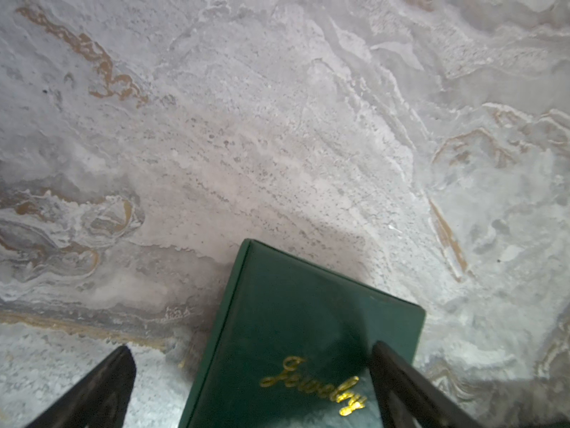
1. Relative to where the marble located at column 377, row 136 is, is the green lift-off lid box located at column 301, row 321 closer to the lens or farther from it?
closer
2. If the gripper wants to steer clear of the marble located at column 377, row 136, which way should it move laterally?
left
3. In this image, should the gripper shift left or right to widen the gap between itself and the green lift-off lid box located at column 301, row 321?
left
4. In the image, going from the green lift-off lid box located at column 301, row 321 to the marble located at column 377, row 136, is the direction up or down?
up
